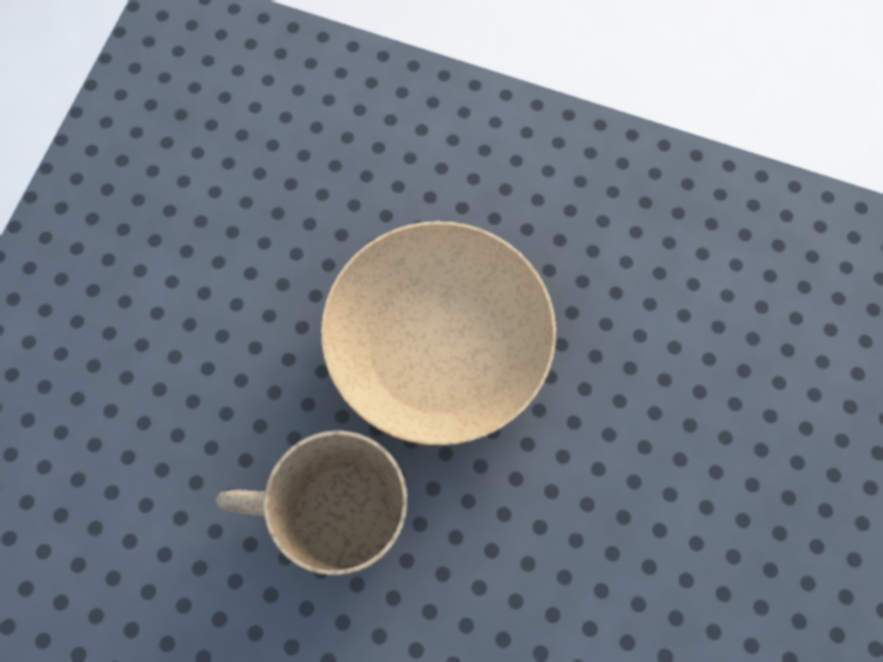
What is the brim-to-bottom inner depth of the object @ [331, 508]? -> Approx. 8 centimetres.
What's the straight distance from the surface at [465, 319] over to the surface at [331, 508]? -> Approx. 17 centimetres.
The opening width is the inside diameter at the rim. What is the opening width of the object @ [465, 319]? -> Approx. 16 centimetres.
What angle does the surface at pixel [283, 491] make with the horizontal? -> Approx. 85°.
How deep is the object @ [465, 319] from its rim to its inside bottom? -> Approx. 4 centimetres.
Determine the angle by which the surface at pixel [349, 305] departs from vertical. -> Approx. 39°.
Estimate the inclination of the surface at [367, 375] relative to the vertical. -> Approx. 52°.
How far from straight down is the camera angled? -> Approx. 18°.
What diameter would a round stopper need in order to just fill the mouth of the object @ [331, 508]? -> Approx. 9 centimetres.
